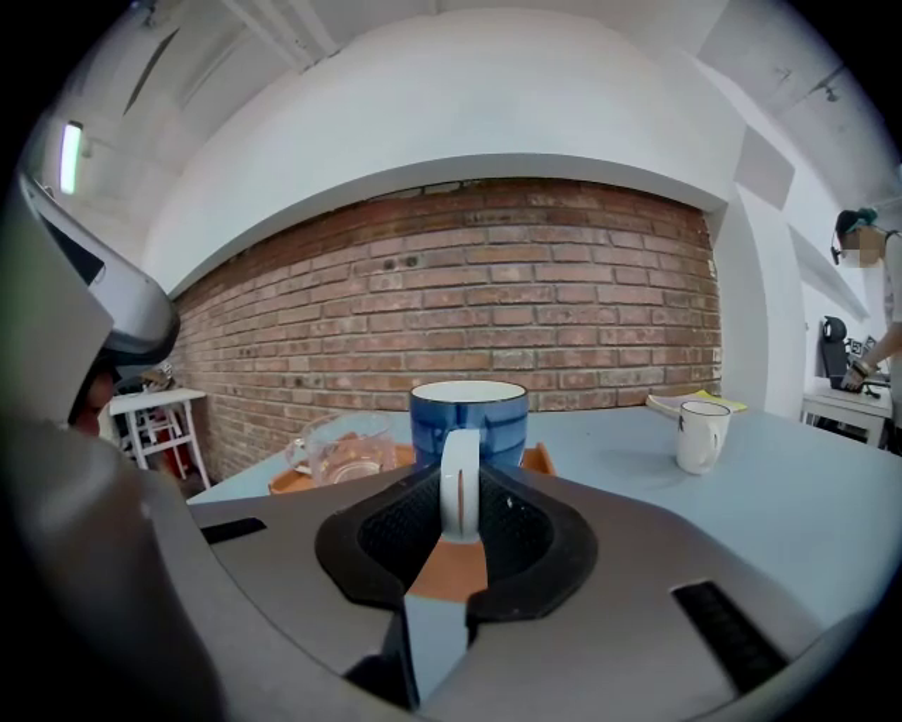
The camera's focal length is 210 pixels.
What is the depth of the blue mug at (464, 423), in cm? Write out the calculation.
Physical size ≈ 6.9 cm
Endpoints: (410, 423), (527, 423)
Size in the image = 527 - 410 = 117 px
Depth = focal length × physical size / size in the image = 210 × 6.9 / 117 = 12.4 cm
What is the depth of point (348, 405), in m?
0.627
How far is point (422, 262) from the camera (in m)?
0.567
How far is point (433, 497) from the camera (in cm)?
9.0
